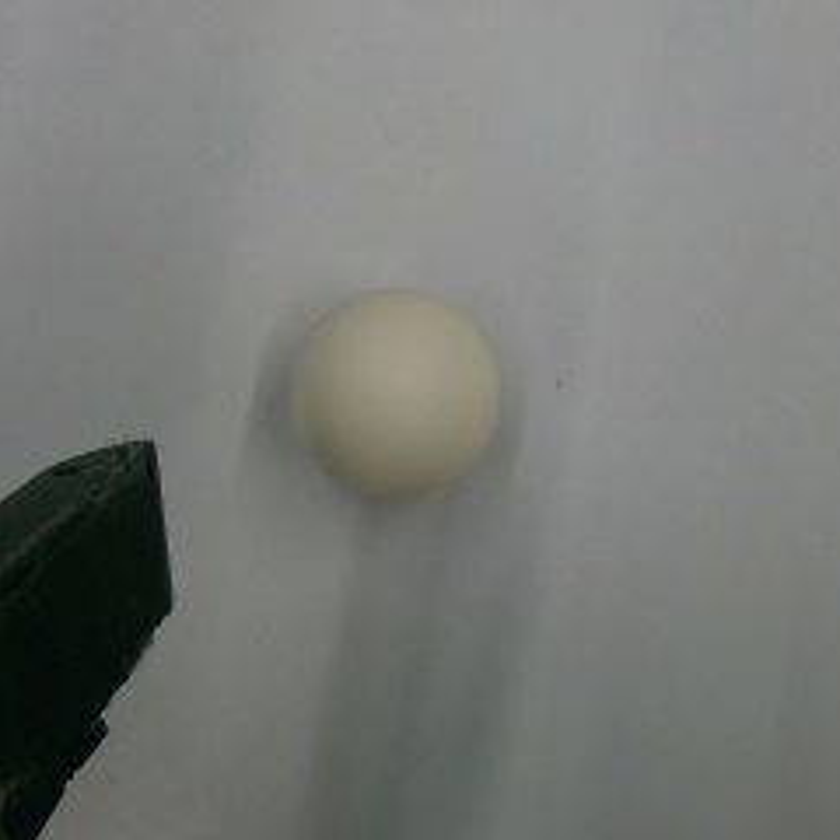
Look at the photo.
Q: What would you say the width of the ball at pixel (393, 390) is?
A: About 39 mm, judging by the image.
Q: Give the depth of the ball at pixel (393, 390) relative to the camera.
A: 133 mm from the camera.
